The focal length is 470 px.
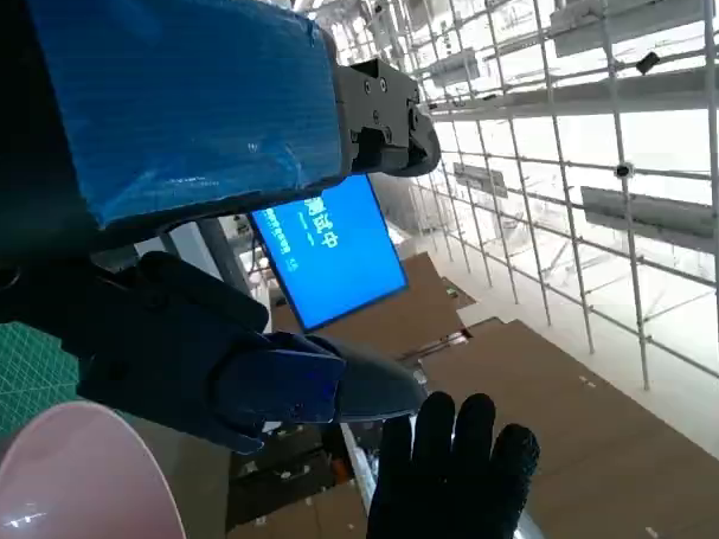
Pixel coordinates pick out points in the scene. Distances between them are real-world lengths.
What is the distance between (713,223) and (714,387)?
1074mm

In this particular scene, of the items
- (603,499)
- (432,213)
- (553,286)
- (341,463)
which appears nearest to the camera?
(603,499)

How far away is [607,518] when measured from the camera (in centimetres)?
208.4

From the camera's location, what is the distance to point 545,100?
336.4 cm

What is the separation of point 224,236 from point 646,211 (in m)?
2.69

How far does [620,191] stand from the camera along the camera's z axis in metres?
3.05

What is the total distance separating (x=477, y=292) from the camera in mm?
4748

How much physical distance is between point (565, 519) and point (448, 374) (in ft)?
4.47

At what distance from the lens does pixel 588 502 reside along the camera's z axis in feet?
7.15

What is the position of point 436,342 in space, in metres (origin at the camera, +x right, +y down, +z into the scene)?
(0.626, 0.599, 3.802)

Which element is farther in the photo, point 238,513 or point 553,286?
point 553,286

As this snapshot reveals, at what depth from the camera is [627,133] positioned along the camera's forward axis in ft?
9.38

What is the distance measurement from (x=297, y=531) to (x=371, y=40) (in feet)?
15.68

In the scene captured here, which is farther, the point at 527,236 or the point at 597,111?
the point at 527,236

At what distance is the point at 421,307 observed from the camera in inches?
154.57

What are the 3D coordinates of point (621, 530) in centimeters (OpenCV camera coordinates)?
(113.8, 113.4, 202.3)

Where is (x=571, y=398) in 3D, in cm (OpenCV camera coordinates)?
(129.1, 78.7, 283.8)

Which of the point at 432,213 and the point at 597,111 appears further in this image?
the point at 432,213

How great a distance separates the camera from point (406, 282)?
56.55 inches

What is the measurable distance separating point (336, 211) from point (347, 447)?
2.13 metres

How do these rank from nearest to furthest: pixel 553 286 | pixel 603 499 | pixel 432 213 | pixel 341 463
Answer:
pixel 603 499, pixel 341 463, pixel 553 286, pixel 432 213

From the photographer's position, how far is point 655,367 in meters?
3.16

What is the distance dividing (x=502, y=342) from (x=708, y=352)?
1271 mm
